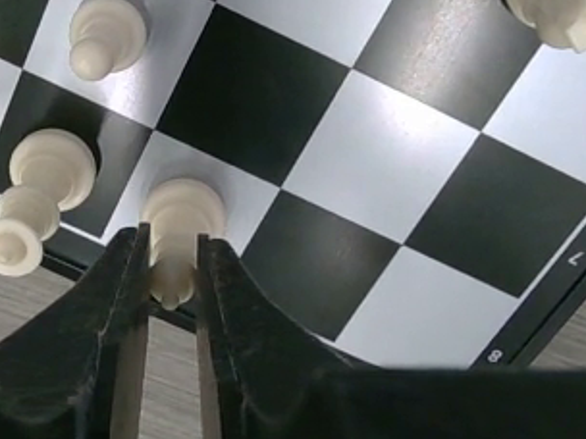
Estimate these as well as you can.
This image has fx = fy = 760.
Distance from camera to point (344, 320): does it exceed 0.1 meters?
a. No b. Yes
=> b
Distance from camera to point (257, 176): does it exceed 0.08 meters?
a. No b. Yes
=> b
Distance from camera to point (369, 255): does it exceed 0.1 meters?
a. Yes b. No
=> a
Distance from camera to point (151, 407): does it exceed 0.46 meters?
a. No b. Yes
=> a
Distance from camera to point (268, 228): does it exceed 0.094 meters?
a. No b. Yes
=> b
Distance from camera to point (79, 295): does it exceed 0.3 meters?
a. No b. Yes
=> a
